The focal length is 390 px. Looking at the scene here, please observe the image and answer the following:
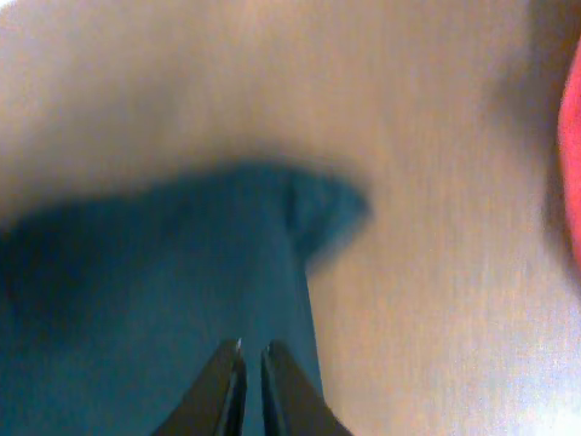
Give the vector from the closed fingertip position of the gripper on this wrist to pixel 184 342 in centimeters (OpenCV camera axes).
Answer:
(-5.9, 4.5, 15.3)

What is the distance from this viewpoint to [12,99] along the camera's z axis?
326 mm

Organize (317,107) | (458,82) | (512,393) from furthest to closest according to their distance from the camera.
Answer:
(317,107) > (458,82) > (512,393)

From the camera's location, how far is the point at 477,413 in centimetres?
20.3

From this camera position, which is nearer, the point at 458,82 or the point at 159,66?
the point at 458,82

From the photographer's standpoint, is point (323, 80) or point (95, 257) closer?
point (323, 80)

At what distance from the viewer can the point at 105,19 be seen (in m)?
0.307

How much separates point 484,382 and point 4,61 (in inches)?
17.55

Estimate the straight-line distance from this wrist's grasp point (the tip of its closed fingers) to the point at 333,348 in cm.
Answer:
14.0

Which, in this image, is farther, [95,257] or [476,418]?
[95,257]

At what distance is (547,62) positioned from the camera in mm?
216

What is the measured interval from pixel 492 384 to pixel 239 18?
10.57 inches

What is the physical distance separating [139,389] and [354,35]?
0.266m

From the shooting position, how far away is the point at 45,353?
0.906 ft

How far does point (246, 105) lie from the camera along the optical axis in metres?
0.261

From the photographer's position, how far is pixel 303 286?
233 mm

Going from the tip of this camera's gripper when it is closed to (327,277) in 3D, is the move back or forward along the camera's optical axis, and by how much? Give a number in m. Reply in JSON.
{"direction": "forward", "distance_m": 0.137}

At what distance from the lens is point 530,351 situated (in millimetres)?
201

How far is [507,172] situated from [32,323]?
0.335 metres

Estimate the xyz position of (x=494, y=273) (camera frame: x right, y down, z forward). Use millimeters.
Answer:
(103, 28, 209)

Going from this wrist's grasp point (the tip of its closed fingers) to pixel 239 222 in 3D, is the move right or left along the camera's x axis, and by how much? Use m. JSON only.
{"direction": "left", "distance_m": 0.024}

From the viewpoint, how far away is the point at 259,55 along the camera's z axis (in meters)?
0.263

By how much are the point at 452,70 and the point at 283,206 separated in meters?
0.122

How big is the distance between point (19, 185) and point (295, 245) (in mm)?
246

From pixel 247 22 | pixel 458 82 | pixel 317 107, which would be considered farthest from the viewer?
pixel 247 22

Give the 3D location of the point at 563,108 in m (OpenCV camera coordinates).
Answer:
(0.128, -0.052, 0.197)

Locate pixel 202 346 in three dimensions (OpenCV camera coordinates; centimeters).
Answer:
(-5.6, 8.1, 24.4)
